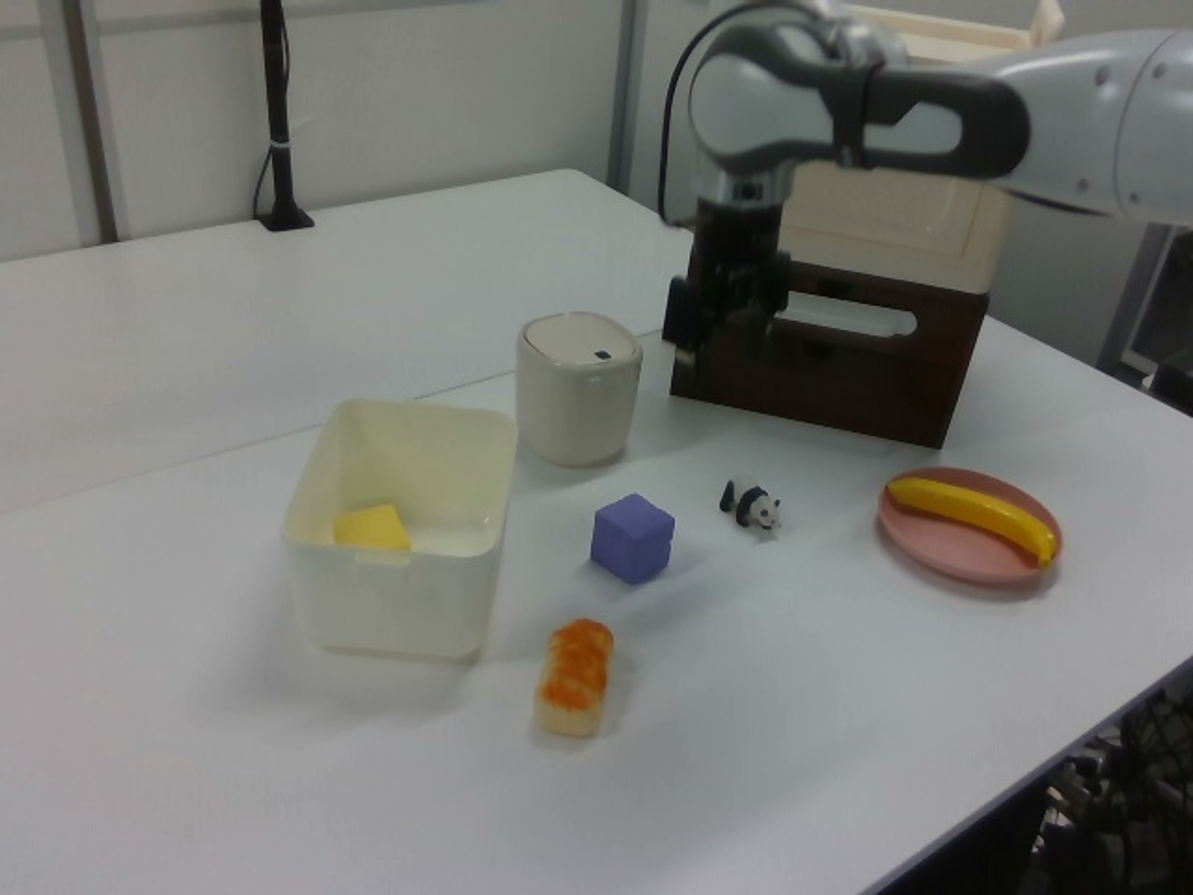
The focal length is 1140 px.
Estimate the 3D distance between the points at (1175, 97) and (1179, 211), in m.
0.065
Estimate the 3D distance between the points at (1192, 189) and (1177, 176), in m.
0.011
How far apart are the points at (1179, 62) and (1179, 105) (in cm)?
2.8
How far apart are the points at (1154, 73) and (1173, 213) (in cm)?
8.0
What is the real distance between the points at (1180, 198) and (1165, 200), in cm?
0.9
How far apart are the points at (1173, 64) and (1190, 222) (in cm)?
9.1
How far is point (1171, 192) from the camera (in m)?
0.650
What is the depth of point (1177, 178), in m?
0.641
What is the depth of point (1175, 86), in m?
0.634
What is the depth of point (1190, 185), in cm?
63.9
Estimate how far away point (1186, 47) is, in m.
0.644
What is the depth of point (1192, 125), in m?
0.626
